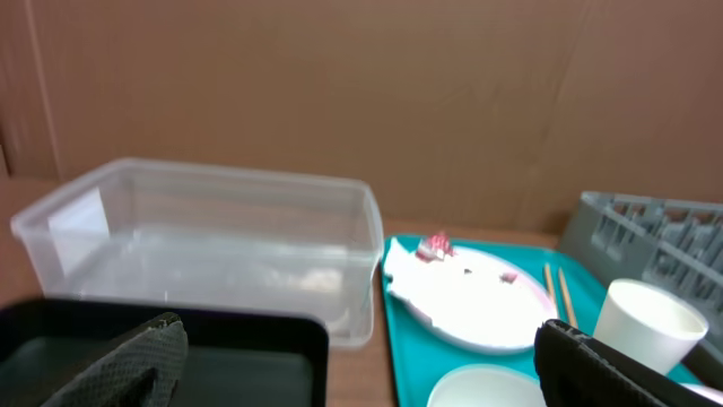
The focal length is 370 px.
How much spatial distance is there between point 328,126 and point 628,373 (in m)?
0.560

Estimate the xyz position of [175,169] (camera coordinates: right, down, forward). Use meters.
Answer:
(-0.233, -0.044, 0.457)

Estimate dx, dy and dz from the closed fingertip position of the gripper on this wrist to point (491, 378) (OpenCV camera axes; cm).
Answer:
(10.5, 10.6, 19.8)

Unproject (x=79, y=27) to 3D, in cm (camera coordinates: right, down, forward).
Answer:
(-41.3, -25.8, 53.1)

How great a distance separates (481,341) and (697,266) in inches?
10.42

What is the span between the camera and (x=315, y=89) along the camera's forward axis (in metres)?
0.570

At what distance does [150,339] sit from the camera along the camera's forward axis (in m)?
0.080

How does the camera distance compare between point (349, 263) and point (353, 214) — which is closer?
point (349, 263)

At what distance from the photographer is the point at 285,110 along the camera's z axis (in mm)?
582

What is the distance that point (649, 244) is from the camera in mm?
458

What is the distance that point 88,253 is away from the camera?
31.8 cm

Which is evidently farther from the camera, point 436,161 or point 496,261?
point 436,161

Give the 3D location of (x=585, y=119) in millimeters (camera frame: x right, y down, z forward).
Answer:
(369, -141, 601)

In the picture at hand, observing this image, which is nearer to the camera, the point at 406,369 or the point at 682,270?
the point at 406,369

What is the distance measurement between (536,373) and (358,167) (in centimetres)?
39.2

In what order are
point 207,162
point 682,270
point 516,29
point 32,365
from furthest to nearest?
1. point 207,162
2. point 516,29
3. point 682,270
4. point 32,365

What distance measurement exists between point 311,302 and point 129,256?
0.219 meters

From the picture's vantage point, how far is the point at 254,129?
59.3 cm

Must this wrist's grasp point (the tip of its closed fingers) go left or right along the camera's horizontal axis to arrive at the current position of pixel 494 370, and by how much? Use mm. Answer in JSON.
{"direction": "right", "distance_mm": 107}

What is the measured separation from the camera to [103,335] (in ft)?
1.061

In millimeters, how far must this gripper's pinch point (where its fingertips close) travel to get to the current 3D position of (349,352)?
284

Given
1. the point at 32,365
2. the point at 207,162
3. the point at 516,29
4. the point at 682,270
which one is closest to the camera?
the point at 32,365

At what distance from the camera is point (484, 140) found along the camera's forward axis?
61.0 cm

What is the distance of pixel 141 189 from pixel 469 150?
0.489 metres

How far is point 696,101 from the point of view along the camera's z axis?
1.952ft

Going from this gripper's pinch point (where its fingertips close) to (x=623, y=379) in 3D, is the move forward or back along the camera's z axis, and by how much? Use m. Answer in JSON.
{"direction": "back", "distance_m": 0.030}

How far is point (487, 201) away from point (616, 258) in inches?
8.41
